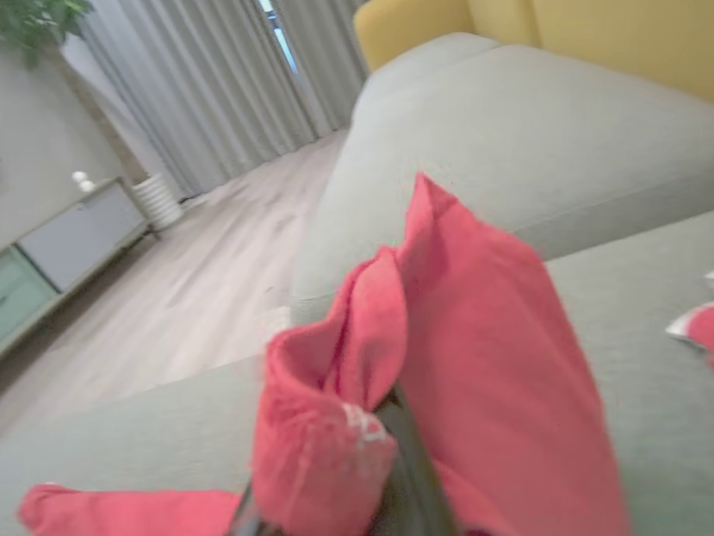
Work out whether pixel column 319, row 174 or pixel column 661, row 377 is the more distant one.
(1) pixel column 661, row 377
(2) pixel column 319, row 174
(2)
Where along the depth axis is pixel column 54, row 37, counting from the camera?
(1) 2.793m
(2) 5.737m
(1)
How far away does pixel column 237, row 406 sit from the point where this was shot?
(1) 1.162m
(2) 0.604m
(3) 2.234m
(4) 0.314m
(4)
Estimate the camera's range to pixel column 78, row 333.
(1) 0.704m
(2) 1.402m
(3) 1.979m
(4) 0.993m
(3)
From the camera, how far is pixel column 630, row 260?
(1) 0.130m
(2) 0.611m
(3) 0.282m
(3)
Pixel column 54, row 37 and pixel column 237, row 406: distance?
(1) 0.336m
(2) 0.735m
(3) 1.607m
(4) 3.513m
(4)
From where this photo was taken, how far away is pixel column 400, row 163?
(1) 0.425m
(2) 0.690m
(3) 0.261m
(2)
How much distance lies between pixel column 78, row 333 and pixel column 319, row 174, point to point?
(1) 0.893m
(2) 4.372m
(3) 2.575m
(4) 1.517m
(4)
